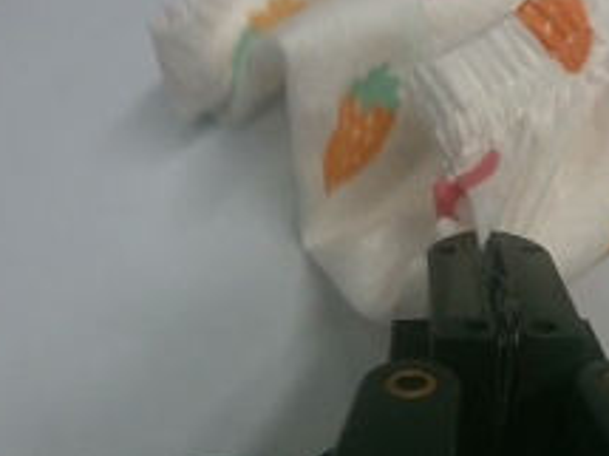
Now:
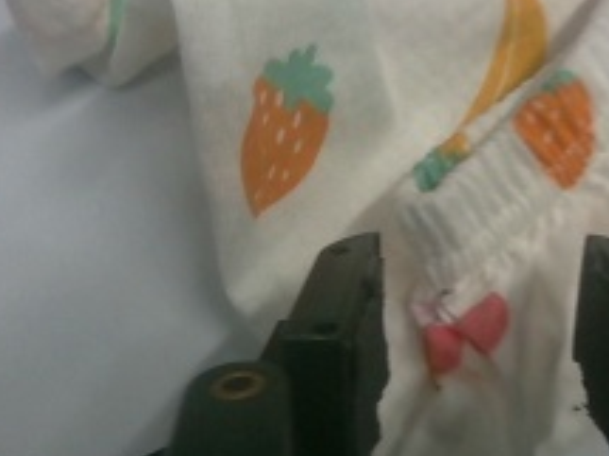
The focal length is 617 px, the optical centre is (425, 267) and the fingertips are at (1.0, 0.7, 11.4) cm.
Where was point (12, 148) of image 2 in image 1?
[160, 180]
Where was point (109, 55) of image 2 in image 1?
[231, 99]
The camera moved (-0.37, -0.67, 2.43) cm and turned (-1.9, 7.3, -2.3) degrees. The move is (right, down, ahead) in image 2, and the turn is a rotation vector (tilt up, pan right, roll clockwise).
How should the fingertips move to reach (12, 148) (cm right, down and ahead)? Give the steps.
Match in image 1: (160, 180)
Lens distortion: small
Corrected for the turn = (160, 180) rotated by (1.9, -7.3, 2.3) degrees = (64, 139)
Shift in x = 64 − 12 = 52 px
Pixels from centre = 64 − 425 = -361 px
Depth = (focal length × move right − pixels from centre × move ahead) ÷ shift = (617 × (-0.37) − (-361) × 2.43) ÷ 52 = (-228.29 − (-877.23)) ÷ 52 = 648.94 ÷ 52 = 12.5 cm
Right of the camera = (x − centre x) × depth ÷ focal length = (12 − 425) × 12.5 ÷ 617 = -8.4 cm
Down from the camera = (y − centre y) × depth ÷ focal length = (148 − 267) × 12.5 ÷ 617 = -2.4 cm
From the fingertips = (right, down, depth) − fingertips = (-8.4, -2.4, 12.5) − (1.0, 0.7, 11.4) = (-9.4, -3.1, 1.1) cm
If I closed now, would that point be between the fingertips? no
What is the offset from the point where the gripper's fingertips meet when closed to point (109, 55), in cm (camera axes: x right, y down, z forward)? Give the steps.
Match in image 1: (231, 99)
Lens distortion: small
Corrected for the turn = (231, 99) rotated by (1.9, -7.3, 2.3) degrees = (146, 58)
Shift in x = 146 − 109 = 37 px
Pixels from centre = 146 − 425 = -279 px
Depth = (focal length × move right − pixels from centre × move ahead) ÷ shift = (617 × (-0.37) − (-279) × 2.43) ÷ 37 = (-228.29 − (-677.97)) ÷ 37 = 449.68 ÷ 37 = 12.2 cm
Right of the camera = (x − centre x) × depth ÷ focal length = (109 − 425) × 12.2 ÷ 617 = -6.2 cm
Down from the camera = (y − centre y) × depth ÷ focal length = (55 − 267) × 12.2 ÷ 617 = -4.2 cm
From the fingertips = (right, down, depth) − fingertips = (-6.2, -4.2, 12.2) − (1.0, 0.7, 11.4) = (-7.2, -4.9, 0.8) cm
If I closed now, would that point be between the fingertips? no
